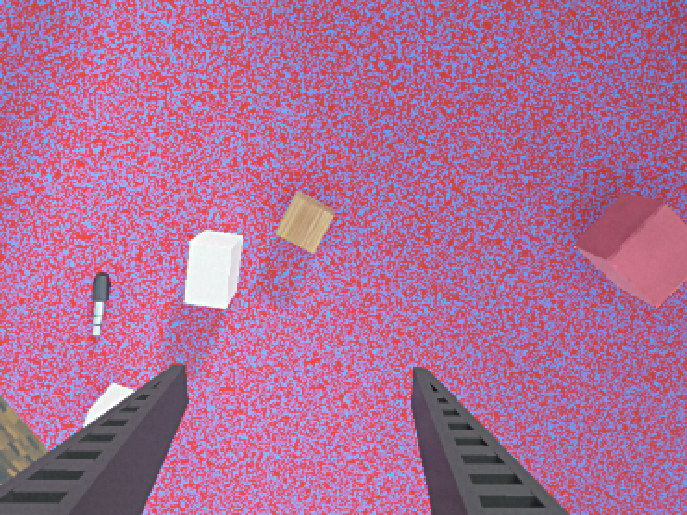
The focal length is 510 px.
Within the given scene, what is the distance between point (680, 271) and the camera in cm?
34.8

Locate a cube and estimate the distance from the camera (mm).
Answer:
(643, 247), 344 mm

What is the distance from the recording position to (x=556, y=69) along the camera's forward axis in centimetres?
36.7

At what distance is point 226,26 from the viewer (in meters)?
0.356

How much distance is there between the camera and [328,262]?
0.396m

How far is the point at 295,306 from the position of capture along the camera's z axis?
15.91 inches

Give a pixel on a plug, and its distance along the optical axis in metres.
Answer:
[99,299], 0.386 metres

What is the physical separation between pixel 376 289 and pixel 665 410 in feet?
0.884

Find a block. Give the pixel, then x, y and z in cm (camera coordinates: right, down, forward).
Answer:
[304,221], at (-2.7, -2.5, 35.7)

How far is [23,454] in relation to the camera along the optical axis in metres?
1.265

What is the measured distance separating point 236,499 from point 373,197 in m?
0.287

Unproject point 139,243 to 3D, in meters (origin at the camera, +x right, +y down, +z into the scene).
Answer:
(-0.156, -0.011, 0.390)

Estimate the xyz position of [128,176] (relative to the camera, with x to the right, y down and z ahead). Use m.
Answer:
(-0.160, -0.060, 0.378)

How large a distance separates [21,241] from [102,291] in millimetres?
74

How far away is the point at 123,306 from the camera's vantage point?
15.80 inches

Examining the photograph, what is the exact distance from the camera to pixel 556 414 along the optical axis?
1.413 feet

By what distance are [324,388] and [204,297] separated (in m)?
0.132
